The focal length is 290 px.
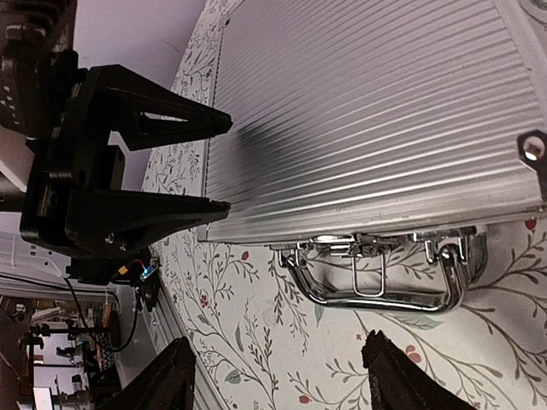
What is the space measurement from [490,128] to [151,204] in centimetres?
13.5

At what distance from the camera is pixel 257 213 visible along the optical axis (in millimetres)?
145

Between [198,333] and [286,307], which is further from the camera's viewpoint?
[198,333]

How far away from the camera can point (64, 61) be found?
8.3 cm

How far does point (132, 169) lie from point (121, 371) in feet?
1.86

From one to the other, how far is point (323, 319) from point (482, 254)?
0.11 metres

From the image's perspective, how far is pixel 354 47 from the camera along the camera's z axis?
109 millimetres

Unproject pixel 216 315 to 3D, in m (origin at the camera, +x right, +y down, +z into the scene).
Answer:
(-0.061, 0.117, 0.284)

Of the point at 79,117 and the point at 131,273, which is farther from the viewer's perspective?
the point at 131,273

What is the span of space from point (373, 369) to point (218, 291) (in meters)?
0.23

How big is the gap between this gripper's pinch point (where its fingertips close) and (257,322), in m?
0.15

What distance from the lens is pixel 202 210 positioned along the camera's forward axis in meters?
0.14

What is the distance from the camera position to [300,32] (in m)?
0.14

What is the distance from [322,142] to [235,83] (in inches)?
3.92

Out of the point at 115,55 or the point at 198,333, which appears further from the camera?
the point at 115,55

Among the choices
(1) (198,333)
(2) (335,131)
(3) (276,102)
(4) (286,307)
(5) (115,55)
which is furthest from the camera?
(5) (115,55)

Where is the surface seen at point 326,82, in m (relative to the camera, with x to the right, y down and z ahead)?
(0.022, -0.053, 0.120)

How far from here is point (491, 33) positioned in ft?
0.21

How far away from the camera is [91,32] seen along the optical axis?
17.79 inches

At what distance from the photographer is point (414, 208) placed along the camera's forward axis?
0.269 feet

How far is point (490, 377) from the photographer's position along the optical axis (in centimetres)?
9.4

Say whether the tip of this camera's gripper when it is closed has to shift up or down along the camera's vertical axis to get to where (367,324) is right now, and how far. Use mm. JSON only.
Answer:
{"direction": "down", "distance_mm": 18}

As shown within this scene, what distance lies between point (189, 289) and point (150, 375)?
292mm

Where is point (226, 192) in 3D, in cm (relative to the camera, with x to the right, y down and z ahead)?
(-2.9, -0.6, 17.2)

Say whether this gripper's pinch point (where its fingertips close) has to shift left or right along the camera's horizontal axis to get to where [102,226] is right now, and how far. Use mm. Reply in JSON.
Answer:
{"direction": "left", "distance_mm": 77}

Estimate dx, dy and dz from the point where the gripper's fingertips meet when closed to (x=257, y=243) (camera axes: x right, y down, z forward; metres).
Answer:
(-0.010, -0.031, 0.057)

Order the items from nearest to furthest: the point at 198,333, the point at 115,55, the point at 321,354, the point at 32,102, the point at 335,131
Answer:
the point at 32,102
the point at 335,131
the point at 321,354
the point at 198,333
the point at 115,55
